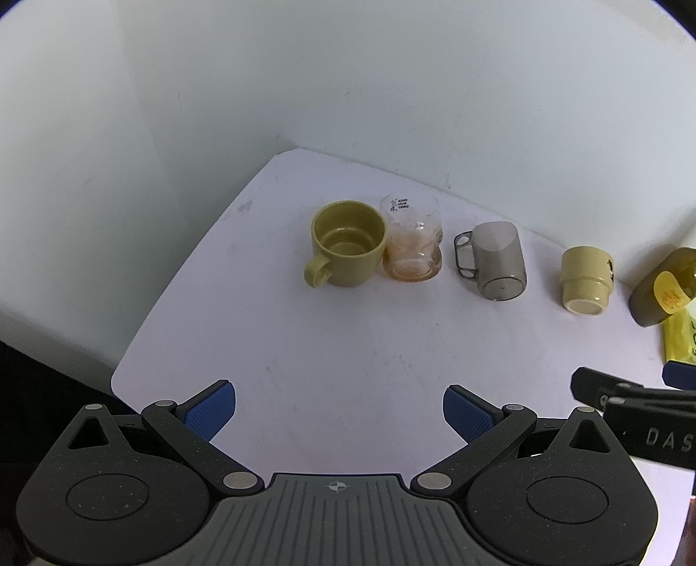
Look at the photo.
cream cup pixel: (584, 279)
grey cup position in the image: (495, 261)
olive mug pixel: (346, 244)
